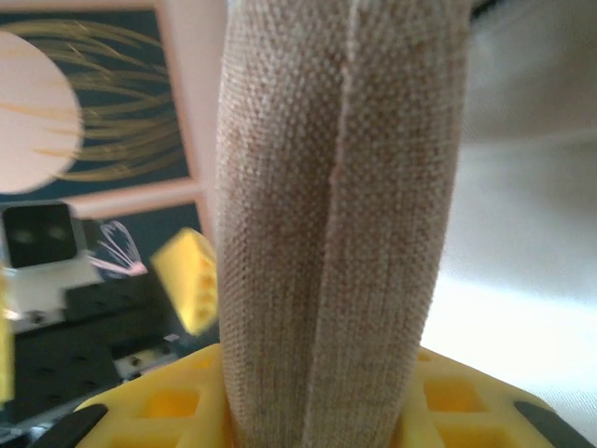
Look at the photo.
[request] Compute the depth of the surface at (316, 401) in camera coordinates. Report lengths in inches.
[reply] Roughly 2.4 in.
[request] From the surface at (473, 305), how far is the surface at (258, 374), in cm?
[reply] Roughly 19.3 cm.
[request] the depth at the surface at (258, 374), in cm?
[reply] It's roughly 6.1 cm from the lens.
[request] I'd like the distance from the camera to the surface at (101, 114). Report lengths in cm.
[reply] That's 64.0 cm.
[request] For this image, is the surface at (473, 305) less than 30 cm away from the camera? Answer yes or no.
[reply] Yes.
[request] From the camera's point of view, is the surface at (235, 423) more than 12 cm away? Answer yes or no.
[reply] No.
